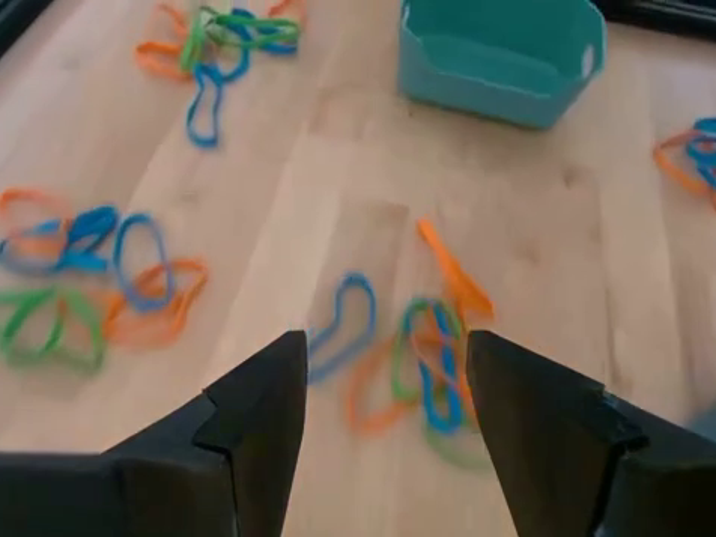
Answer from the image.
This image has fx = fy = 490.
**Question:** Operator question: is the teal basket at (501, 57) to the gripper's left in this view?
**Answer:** no

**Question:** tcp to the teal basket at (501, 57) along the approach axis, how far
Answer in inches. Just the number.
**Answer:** 14.7

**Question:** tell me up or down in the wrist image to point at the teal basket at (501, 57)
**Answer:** up

